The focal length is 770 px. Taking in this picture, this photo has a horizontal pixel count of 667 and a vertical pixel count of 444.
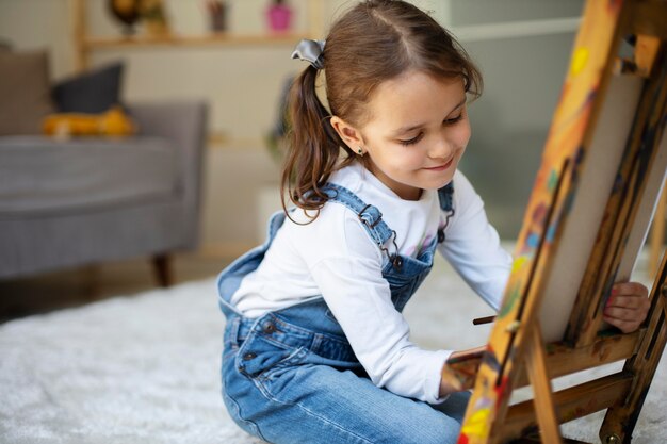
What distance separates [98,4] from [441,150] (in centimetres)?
303

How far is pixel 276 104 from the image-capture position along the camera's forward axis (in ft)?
11.4

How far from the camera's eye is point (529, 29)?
258 cm

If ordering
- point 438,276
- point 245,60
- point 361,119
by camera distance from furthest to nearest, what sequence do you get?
point 245,60, point 438,276, point 361,119

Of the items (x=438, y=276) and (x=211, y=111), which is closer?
(x=438, y=276)

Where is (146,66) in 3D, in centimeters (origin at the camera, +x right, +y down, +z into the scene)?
(-86, -72, 354)

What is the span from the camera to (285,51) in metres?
3.44

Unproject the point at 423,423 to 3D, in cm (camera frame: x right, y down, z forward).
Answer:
(10, 23, 88)

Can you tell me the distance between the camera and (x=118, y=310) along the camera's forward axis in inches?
83.3

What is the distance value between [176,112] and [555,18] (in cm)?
131

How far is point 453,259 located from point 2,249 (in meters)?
1.36

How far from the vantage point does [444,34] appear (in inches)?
36.1

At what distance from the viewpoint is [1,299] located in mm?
2469

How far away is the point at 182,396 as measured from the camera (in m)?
1.34

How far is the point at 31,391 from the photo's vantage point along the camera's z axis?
1392 mm

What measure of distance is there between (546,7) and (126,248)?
62.4 inches

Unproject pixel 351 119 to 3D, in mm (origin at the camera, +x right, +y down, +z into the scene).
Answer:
(22, -127, 948)

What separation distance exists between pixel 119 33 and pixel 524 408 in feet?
10.4

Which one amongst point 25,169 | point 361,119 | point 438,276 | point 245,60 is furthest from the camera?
point 245,60

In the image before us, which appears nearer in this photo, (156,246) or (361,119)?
(361,119)

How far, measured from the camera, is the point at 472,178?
270 cm

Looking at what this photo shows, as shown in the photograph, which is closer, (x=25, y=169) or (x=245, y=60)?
(x=25, y=169)

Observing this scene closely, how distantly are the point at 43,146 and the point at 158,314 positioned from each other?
56 cm
